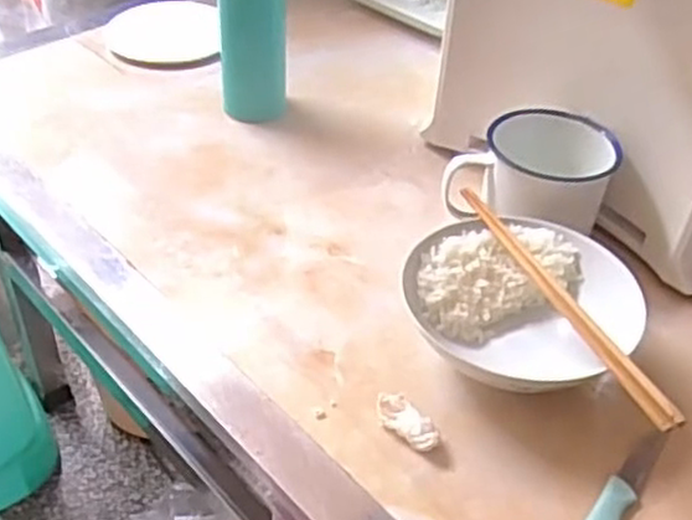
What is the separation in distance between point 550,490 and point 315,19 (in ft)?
2.068

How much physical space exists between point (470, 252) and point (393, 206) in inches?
5.35

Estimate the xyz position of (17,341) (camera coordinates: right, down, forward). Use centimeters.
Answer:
(-47.5, 11.8, 116.1)

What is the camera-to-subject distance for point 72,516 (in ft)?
3.418

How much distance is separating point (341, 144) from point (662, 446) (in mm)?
396

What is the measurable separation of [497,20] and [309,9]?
1.171 ft

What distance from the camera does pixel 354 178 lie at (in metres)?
0.735

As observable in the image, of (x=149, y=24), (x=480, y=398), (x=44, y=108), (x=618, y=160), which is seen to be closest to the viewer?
(x=480, y=398)

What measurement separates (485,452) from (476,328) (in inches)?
3.62

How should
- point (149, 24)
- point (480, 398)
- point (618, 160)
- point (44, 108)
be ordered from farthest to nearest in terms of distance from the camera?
point (149, 24), point (44, 108), point (618, 160), point (480, 398)

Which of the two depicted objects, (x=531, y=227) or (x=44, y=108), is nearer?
(x=531, y=227)

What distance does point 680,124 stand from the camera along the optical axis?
0.586 meters

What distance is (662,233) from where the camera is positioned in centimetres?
63.2

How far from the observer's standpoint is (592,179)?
620mm

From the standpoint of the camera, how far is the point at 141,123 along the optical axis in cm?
78.7

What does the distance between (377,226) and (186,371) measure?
0.695 ft

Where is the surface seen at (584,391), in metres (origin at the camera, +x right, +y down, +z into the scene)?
(0.159, 0.088, 0.554)

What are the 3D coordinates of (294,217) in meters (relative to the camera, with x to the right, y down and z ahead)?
(-0.043, -0.035, 0.685)

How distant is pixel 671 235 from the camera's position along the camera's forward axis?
0.620 metres

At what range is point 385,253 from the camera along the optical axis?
2.143 feet

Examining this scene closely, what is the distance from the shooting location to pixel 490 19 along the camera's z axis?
26.24 inches

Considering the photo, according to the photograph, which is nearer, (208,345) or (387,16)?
(208,345)
